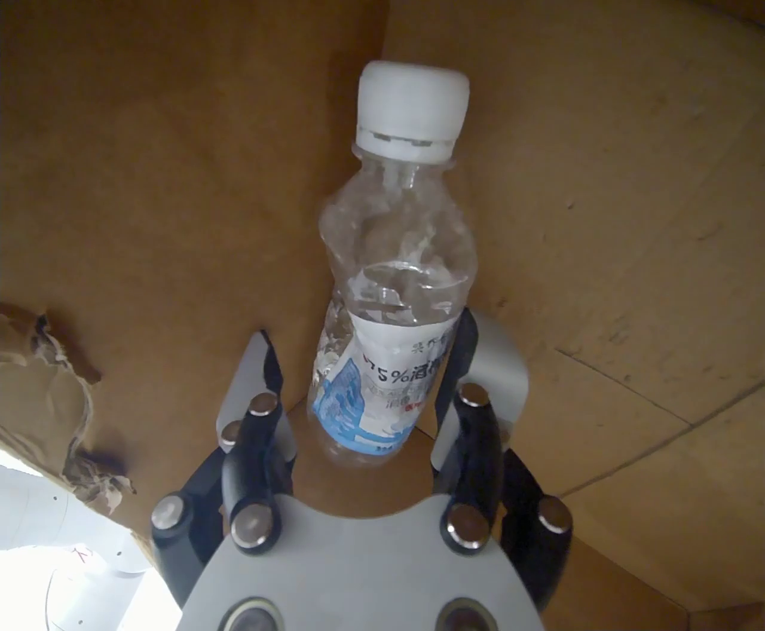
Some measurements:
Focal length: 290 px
width of the white cap at (413, 108)?

1.1 in

Give me the direct distance from the white cap at (413, 108) to the bottle at (397, 237).

1.3 in

Report the depth value at the white cap at (413, 108).

2.6 in

